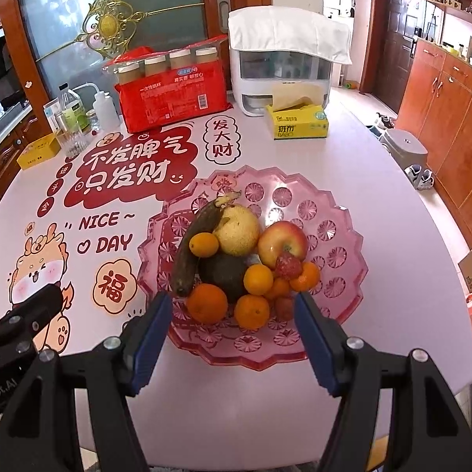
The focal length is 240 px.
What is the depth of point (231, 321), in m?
0.269
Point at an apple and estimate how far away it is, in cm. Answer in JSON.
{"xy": [282, 236], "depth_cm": 28.4}
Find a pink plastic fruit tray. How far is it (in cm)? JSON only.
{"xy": [276, 196], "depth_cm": 35.3}
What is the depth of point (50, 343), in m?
0.268
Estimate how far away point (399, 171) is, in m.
0.441
